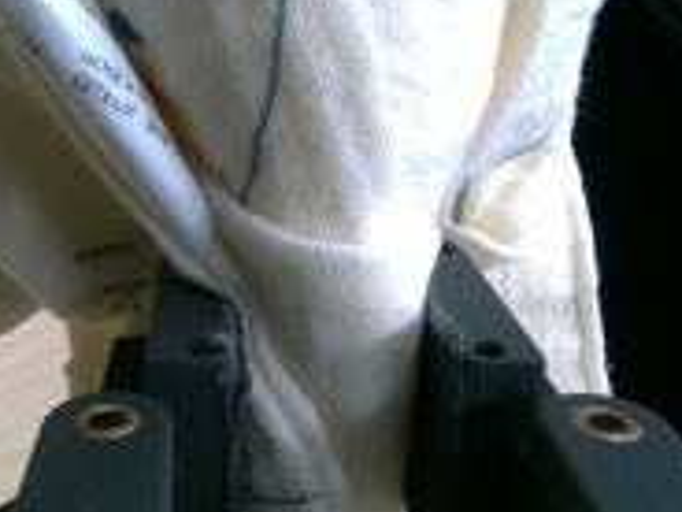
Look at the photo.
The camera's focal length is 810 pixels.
nearest to cam (the surface at 609,61|the surface at 361,391): The surface at 361,391
depth reading for the surface at 109,268: 9.8 cm
the surface at 342,94 depth from viewpoint: 7.8 cm
depth of the surface at 672,469: 7.0 cm
